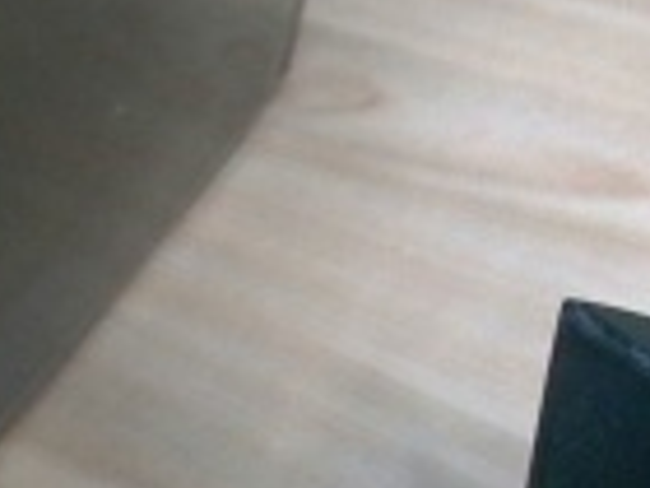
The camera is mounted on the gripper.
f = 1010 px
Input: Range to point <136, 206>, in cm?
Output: About 16.4 centimetres
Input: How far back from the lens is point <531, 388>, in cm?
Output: About 16.3 centimetres
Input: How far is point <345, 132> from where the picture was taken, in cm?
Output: About 20.0 centimetres
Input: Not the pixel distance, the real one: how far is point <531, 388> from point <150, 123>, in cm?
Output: About 7.1 centimetres
